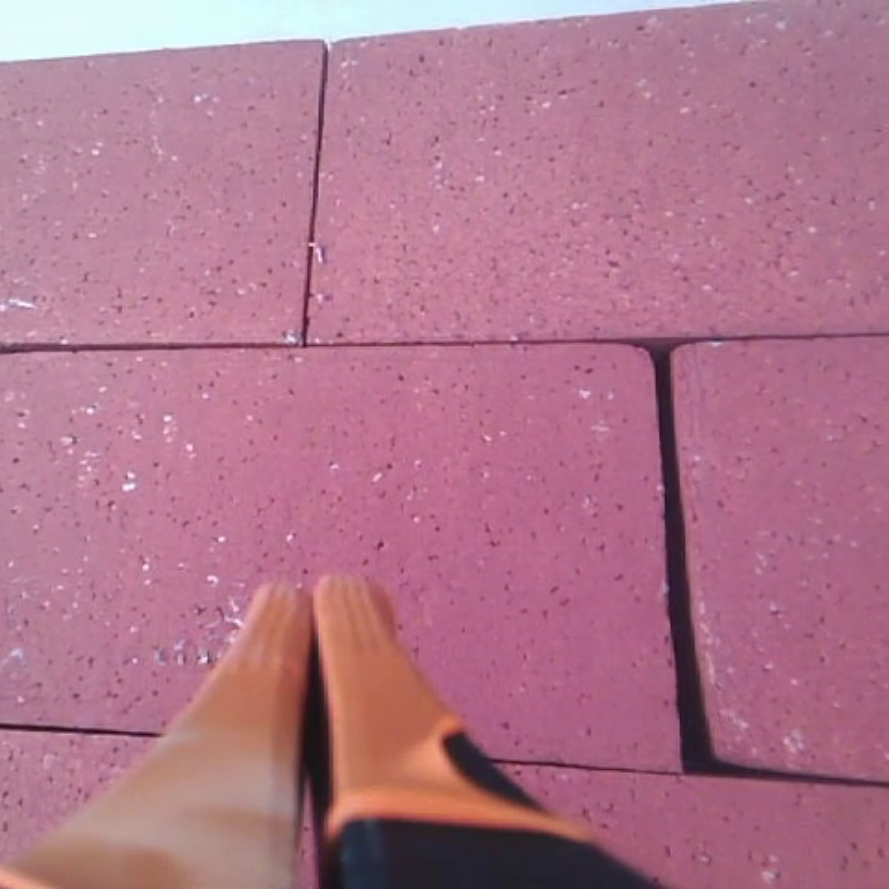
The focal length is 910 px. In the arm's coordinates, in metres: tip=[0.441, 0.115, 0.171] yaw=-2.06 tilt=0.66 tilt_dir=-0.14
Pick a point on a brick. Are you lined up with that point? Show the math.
Brick: pixel (795, 430)
Where the gripper would land if lowered straight down: (437, 649)
Gap right in the picture ~ 0.099 m
Gap up in the picture ~ 0.059 m
Picture right, in the arm's axes = (cos(yaw), sin(yaw)) = (cos(-2.06), sin(-2.06)) = (-0.470, -0.883)
Picture up, in the arm's axes = (-sin(yaw), cos(yaw)) = (0.883, -0.470)
Move = gap right * picture right + gap up * picture up = 0.099 * (-0.470, -0.883) + 0.059 * (0.883, -0.470) = (0.006, -0.115) m
Target = tip + move = (0.441, 0.115) + (0.006, -0.115) = (0.447, 0.000) m
Length of the move = sqrt(0.006**2 + (-0.115)**2) = 0.115 m
Lined up (within 0.02 m)? 0.115 >= 0.02, so no
